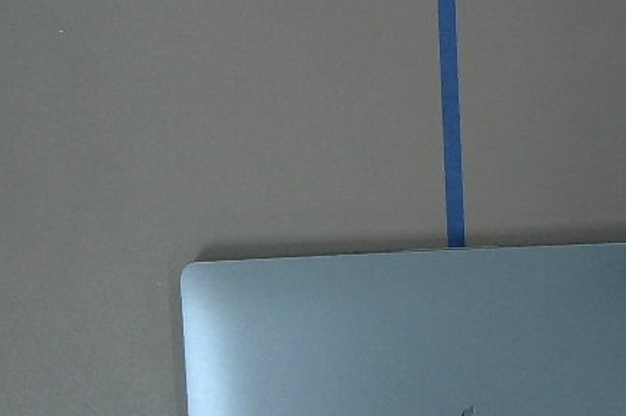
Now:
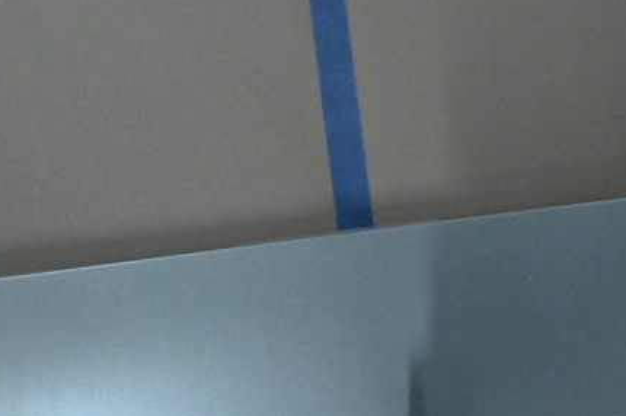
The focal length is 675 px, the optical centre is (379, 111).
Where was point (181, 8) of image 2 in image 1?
[373, 129]
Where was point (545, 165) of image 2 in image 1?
[542, 224]
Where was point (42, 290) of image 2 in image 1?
[298, 262]
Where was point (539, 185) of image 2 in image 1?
[538, 234]
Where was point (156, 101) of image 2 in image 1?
[356, 174]
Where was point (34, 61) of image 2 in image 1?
[296, 148]
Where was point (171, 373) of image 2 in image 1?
[358, 305]
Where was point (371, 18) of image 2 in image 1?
[467, 145]
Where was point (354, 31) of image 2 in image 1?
[457, 150]
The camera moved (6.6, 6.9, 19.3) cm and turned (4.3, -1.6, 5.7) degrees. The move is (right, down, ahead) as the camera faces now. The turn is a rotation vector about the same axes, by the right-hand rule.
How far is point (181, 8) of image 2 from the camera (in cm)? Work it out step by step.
In image 1: (373, 129)
Lens distortion: small
Without the rotation = (373, 129) rotated by (-4.3, 1.6, -5.7) degrees = (396, 179)
Parallax in x = 396 − 181 = 215 px
Pixels from centre = 396 − 379 = 17 px
Depth = (focal length × move right − pixels from centre × move ahead) / parallax = (675 × 6.6 − 17 × 19.3) / 215 = (4455 − 328.1) / 215 = 4126.9 / 215 = 19.2 cm
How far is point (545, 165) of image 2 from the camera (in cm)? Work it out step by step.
In image 1: (542, 224)
Lens distortion: small
Without the rotation = (542, 224) rotated by (-4.3, 1.6, -5.7) degrees = (578, 260)
Parallax in y = 260 − 165 = 95 px
Pixels from centre = 260 − 111 = 149 px
Depth = (focal length × move down − pixels from centre × move ahead) / parallax = (675 × 6.9 − 149 × 19.3) / 95 = (4657.5 − 2875.7) / 95 = 1781.8 / 95 = 18.8 cm
